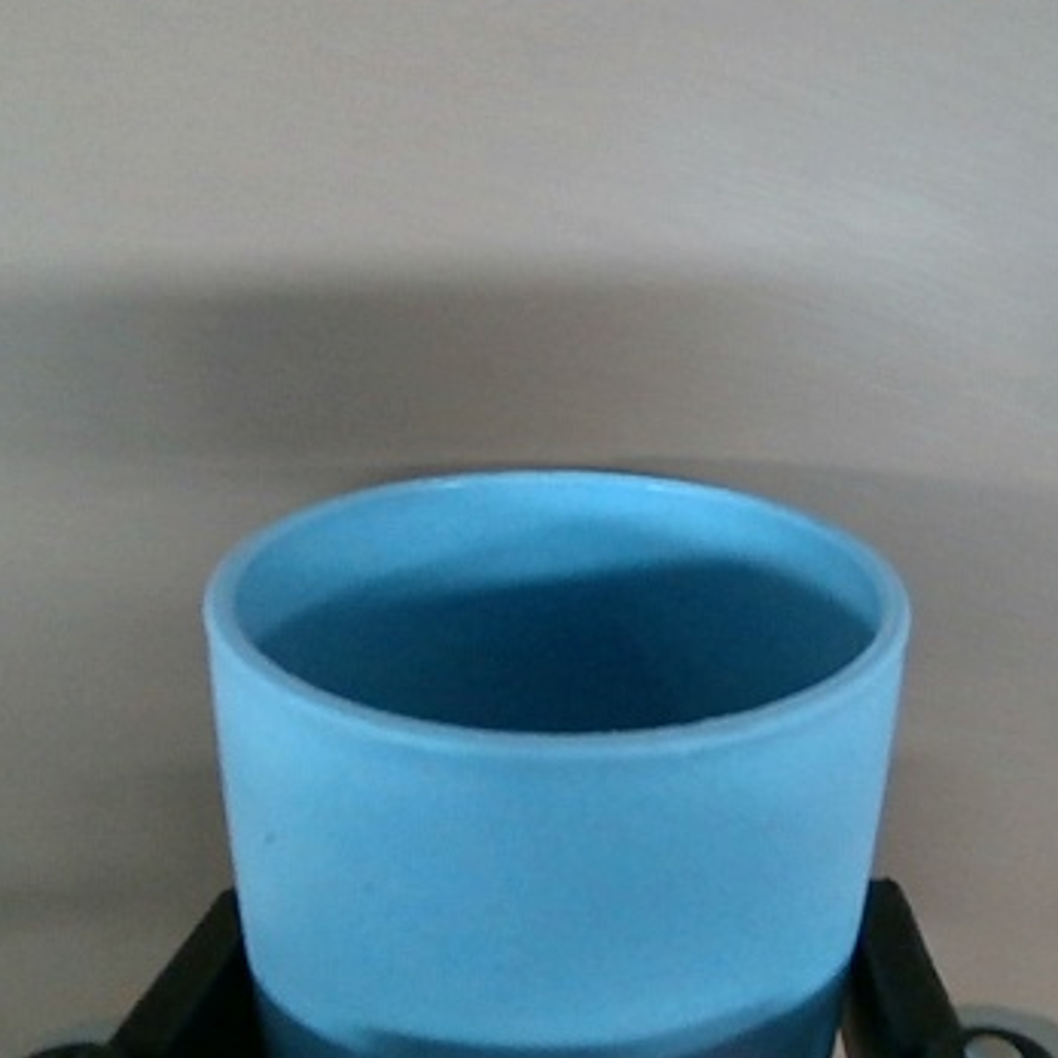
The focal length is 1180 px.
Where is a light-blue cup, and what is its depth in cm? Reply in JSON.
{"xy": [519, 916], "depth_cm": 12.3}
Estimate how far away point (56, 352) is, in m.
0.17
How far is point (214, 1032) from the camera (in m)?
0.13
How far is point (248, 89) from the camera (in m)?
0.17
